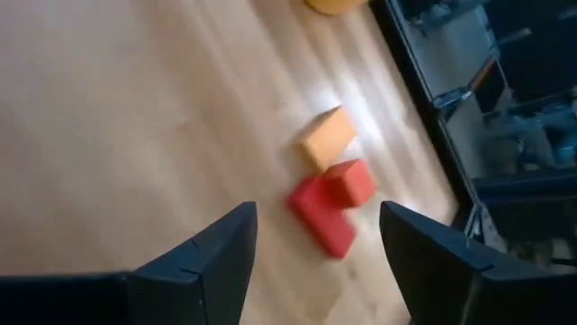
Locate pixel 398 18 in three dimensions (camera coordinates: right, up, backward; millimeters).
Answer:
(130, 170, -344)

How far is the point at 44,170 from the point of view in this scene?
131 mm

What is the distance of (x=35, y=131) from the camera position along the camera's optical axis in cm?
13.1

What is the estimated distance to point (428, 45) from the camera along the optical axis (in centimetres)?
283.5

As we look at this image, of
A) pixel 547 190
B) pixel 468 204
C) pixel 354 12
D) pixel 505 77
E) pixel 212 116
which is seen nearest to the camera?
pixel 212 116

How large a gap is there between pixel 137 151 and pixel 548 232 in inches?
143.77

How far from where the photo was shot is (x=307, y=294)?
0.21 metres

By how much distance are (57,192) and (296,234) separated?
0.460 feet

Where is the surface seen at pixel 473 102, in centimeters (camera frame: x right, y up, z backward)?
(202.4, 65.3, -315.8)

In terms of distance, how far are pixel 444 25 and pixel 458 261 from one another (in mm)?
3692

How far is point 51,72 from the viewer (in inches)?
5.49

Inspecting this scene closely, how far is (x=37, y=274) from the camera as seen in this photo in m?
0.12

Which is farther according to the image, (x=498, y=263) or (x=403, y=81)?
(x=403, y=81)

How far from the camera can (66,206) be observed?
13.3 cm

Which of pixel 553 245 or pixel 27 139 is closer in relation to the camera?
pixel 27 139

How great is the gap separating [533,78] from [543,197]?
233.2cm

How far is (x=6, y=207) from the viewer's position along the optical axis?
12.1 centimetres

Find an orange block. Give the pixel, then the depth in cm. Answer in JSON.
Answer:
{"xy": [326, 138], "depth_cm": 22.9}
